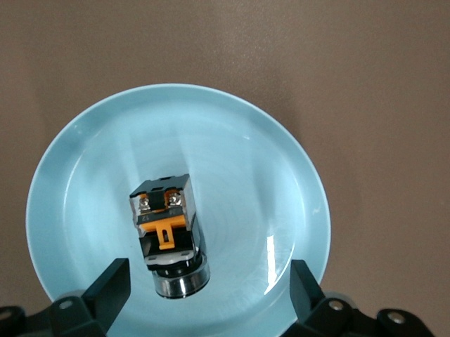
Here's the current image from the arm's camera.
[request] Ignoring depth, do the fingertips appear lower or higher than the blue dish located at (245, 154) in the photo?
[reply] Lower.
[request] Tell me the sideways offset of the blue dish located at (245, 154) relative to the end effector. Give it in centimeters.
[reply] 2.2 centimeters to the right.
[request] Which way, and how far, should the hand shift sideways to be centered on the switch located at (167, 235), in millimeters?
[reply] 22 millimeters to the left.
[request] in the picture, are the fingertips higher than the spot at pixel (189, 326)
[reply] Yes.
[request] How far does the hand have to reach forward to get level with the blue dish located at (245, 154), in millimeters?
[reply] 16 millimeters.
